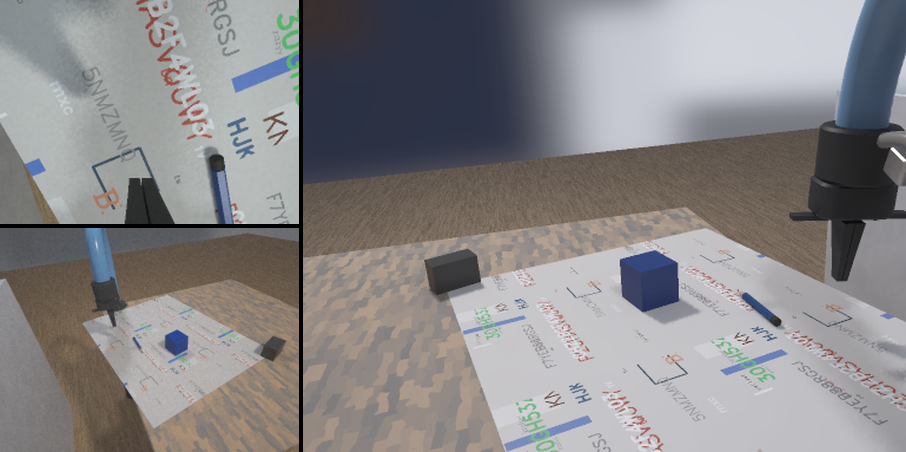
Looking at the surface at 90,41 and the pencil at 223,201, the one further back is the pencil at 223,201.
The distance between the camera and the surface at 16,42 comes out to 16.8 cm.
Comparing the surface at 218,16 with the surface at 196,222, the object at greater depth is the surface at 196,222.
In the real scene, the surface at 196,222 and the pencil at 223,201 are separated by 3.0 cm, point to point.
